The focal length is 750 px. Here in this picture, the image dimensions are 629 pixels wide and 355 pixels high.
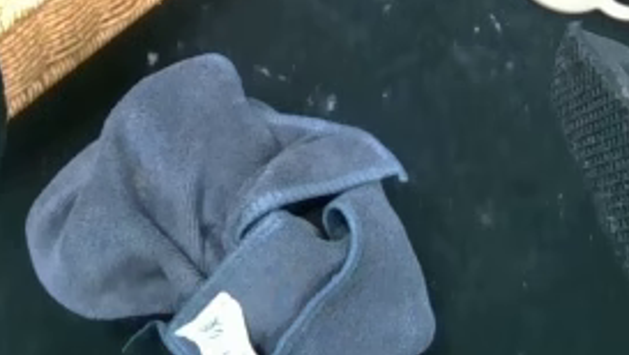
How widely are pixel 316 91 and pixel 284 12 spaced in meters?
0.049

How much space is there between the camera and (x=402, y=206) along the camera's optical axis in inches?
13.71

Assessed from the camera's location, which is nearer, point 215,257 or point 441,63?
point 215,257

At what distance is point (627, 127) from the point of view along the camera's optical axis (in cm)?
10.4

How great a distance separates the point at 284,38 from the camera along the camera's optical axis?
37.6 cm

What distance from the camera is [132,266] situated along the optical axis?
27.6 cm

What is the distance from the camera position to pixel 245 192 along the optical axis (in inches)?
10.64

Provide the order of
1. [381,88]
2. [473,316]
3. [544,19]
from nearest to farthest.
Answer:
[473,316] → [381,88] → [544,19]

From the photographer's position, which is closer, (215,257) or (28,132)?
(215,257)

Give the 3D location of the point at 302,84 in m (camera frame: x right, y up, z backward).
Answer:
(-0.006, 0.046, -0.367)

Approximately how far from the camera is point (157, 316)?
31.3 cm

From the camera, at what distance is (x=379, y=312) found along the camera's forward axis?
0.923ft

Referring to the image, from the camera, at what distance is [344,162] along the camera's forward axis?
29.2 centimetres

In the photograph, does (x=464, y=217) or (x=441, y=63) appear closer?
(x=464, y=217)

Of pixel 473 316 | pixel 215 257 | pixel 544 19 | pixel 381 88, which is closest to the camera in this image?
pixel 215 257

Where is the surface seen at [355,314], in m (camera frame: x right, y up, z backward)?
(0.014, -0.048, -0.276)

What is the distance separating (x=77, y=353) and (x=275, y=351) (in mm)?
94

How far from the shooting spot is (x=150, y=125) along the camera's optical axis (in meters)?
0.279

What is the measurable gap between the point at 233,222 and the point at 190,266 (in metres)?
0.025

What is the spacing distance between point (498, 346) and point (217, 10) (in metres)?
0.205

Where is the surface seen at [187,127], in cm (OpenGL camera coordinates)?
(-4.9, 1.9, -28.1)

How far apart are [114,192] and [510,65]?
214mm

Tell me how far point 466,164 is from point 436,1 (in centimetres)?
9.3
